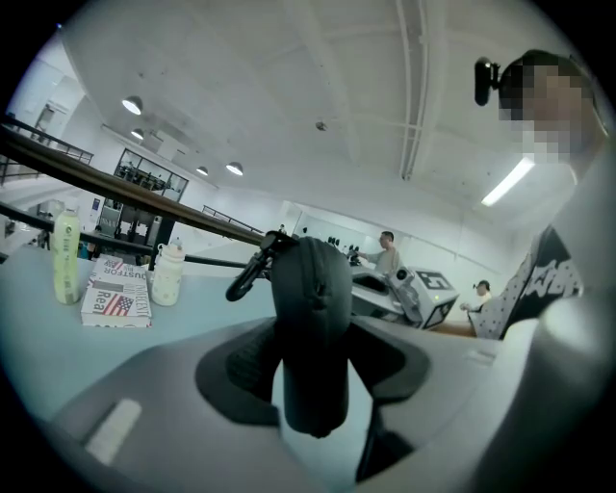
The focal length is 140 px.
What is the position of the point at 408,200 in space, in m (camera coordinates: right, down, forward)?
(2.240, -1.056, 2.937)

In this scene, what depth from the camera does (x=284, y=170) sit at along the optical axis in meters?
4.32

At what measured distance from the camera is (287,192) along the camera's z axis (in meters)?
4.21

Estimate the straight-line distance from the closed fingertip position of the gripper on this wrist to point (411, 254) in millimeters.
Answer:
3361

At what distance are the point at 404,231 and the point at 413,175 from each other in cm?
132.0

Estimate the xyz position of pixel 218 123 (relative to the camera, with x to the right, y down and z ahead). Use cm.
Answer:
(-287.7, -374.3, 316.6)

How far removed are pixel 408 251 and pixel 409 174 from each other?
5.711 ft

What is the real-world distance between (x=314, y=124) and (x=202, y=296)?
3762 mm

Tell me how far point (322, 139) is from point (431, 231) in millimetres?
3343

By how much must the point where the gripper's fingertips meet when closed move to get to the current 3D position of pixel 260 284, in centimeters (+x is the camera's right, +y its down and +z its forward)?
(-33.5, 19.0, 75.8)

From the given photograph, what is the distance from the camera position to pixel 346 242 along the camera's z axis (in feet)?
17.45

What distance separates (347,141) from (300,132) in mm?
1241

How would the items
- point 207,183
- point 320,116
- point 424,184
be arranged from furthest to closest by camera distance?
point 207,183, point 424,184, point 320,116

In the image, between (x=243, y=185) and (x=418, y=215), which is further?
(x=243, y=185)

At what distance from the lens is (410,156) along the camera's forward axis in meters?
2.24

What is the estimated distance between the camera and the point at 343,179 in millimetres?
3605

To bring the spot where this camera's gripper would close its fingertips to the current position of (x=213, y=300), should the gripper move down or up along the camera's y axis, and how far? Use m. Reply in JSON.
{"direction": "down", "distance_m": 0.152}

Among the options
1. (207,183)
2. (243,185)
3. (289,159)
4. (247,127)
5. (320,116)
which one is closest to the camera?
(320,116)

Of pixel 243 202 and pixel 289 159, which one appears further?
pixel 243 202

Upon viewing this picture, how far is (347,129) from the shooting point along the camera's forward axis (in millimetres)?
2489

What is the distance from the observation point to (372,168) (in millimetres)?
3349

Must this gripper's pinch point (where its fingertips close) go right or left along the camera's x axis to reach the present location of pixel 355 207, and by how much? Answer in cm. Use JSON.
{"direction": "right", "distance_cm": 105.9}

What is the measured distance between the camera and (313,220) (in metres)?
5.88

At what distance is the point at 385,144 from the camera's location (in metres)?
2.54

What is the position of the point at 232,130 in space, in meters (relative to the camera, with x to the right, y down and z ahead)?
(-2.467, -3.581, 3.441)

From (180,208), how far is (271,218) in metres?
4.17

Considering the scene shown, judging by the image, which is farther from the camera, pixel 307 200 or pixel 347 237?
pixel 347 237
